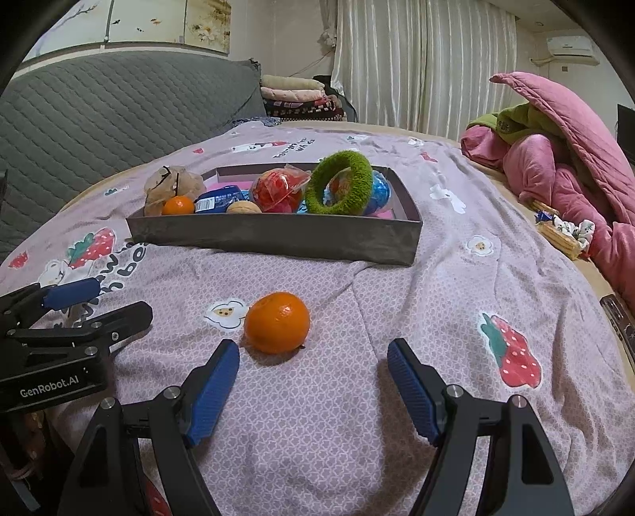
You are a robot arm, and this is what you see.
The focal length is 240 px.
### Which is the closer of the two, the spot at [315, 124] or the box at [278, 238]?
box at [278, 238]

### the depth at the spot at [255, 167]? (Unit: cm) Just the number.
37.5

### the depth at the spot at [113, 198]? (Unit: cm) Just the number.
36.7

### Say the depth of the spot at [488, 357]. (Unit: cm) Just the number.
10.3

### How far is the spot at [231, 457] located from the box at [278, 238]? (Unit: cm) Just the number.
15.8

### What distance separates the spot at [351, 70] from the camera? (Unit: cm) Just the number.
186.1

